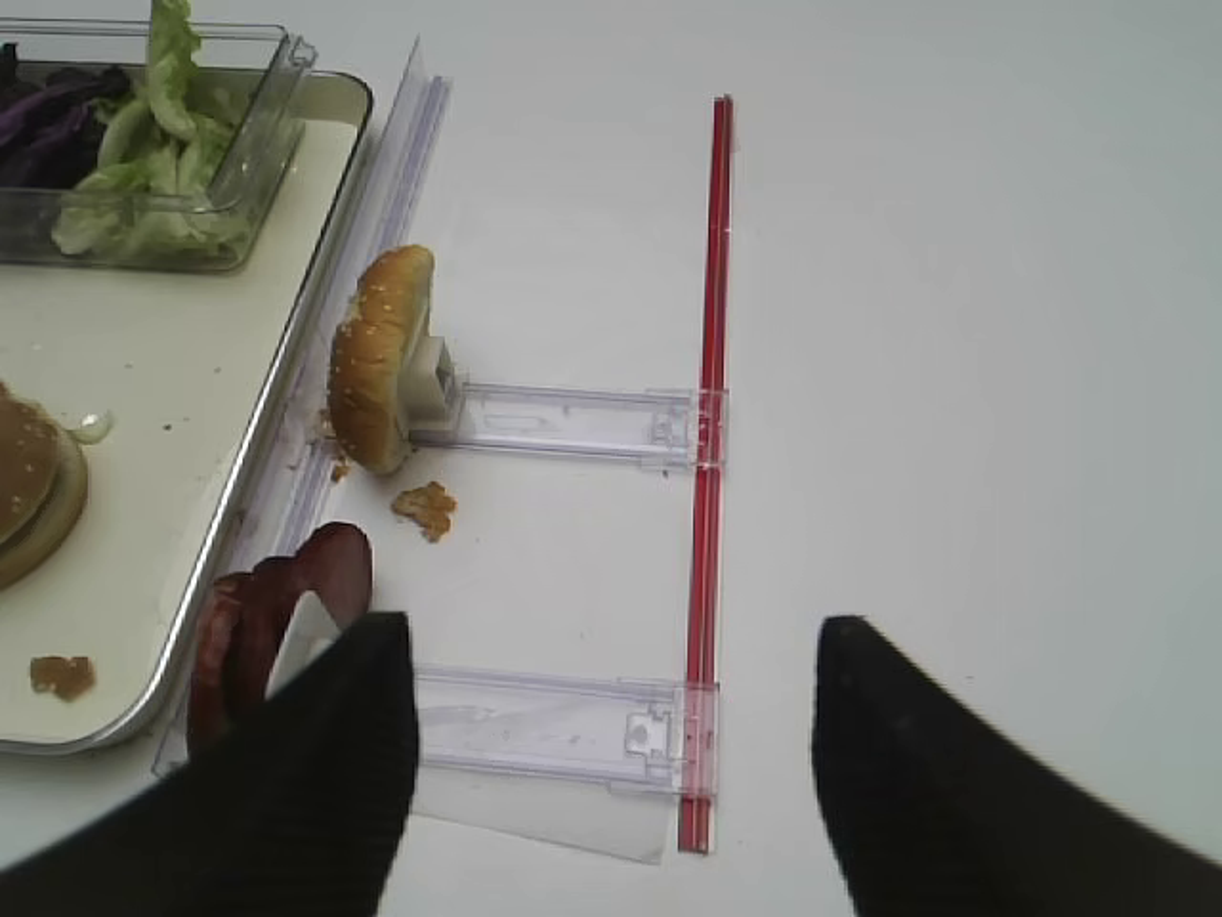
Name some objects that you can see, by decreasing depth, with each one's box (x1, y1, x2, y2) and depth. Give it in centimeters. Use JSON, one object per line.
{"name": "green lettuce", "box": [193, 86, 246, 128], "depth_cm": 48.6}
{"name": "clear plastic container", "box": [0, 19, 317, 271], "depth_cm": 48.4}
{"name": "green lettuce", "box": [92, 97, 128, 124], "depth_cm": 47.4}
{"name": "green lettuce", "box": [147, 0, 200, 141], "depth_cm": 46.4}
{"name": "purple cabbage", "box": [0, 44, 132, 189], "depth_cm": 46.4}
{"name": "green lettuce", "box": [97, 92, 160, 170], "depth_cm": 46.1}
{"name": "green lettuce", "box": [176, 115, 250, 246], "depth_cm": 45.5}
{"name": "green lettuce", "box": [52, 160, 149, 256], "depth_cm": 43.7}
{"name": "green lettuce", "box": [107, 141, 214, 256], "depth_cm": 43.3}
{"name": "white tray", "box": [0, 75, 372, 753], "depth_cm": 42.0}
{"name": "brown food crumb", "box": [391, 481, 456, 543], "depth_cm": 37.9}
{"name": "bread bun", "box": [0, 424, 88, 588], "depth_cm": 36.8}
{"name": "bread bun", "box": [0, 382, 57, 546], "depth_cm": 34.8}
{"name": "brown food crumb", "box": [29, 657, 95, 701], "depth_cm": 33.7}
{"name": "bread bun", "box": [327, 245, 433, 476], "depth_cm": 33.6}
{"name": "red plastic strip", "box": [678, 96, 733, 854], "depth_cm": 31.2}

